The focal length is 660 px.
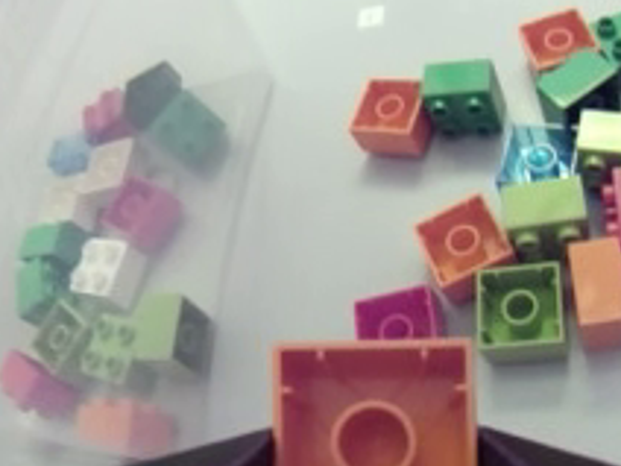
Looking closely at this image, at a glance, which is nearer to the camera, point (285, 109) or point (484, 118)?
point (484, 118)

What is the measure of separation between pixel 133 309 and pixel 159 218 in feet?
0.14

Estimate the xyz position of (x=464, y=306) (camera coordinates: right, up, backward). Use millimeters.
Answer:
(62, -30, -264)

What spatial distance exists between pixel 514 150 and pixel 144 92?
15.4 cm

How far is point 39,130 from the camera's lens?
0.20 metres

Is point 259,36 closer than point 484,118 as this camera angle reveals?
No

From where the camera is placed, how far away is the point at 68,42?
215 millimetres

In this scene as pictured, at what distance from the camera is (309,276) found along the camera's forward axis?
0.30 metres

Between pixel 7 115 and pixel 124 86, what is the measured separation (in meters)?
0.07

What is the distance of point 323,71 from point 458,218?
14.4cm

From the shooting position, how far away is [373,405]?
9.9 centimetres

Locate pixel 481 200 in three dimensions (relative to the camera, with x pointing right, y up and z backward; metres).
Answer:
(0.068, 0.013, -0.259)

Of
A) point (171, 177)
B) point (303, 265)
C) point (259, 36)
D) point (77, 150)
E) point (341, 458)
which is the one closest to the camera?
point (341, 458)

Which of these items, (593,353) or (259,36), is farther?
(259,36)

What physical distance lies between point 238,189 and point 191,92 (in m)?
0.06

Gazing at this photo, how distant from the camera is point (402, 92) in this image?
0.31 m

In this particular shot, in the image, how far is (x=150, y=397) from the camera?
0.26 m

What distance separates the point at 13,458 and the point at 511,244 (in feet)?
0.95

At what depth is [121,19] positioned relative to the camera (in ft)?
0.81

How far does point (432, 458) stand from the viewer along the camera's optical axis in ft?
0.32

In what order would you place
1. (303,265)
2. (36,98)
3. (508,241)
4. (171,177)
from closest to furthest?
1. (36,98)
2. (508,241)
3. (171,177)
4. (303,265)

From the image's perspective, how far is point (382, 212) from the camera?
0.30 metres

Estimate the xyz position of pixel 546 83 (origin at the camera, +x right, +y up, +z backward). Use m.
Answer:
(0.097, 0.064, -0.261)
